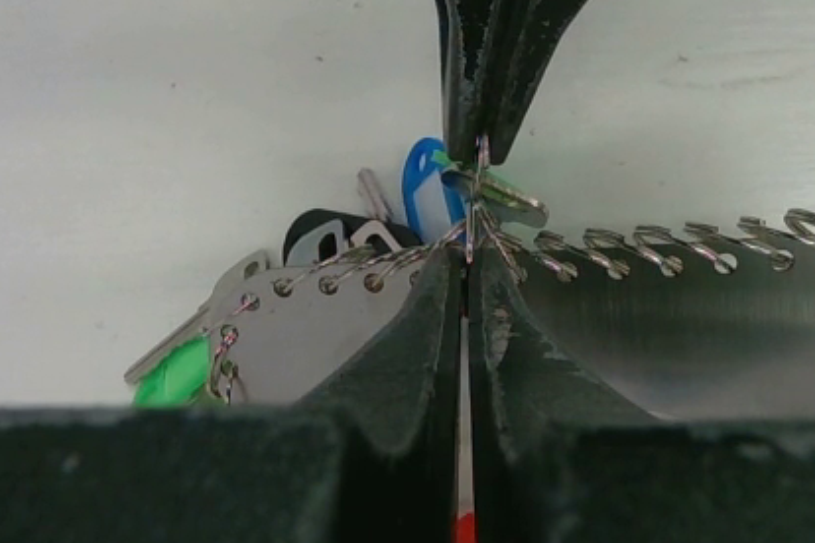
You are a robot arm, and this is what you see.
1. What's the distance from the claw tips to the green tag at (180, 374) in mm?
102 millimetres
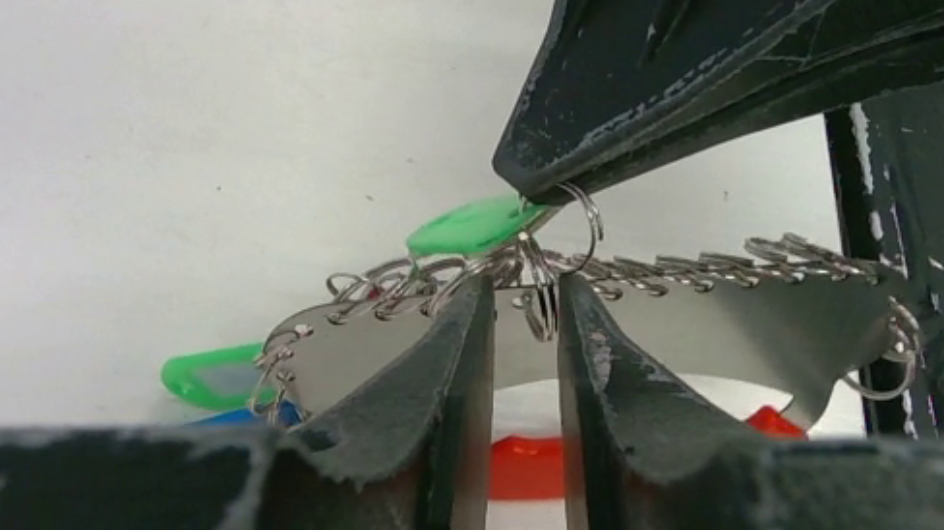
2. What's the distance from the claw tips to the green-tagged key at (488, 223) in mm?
15 millimetres
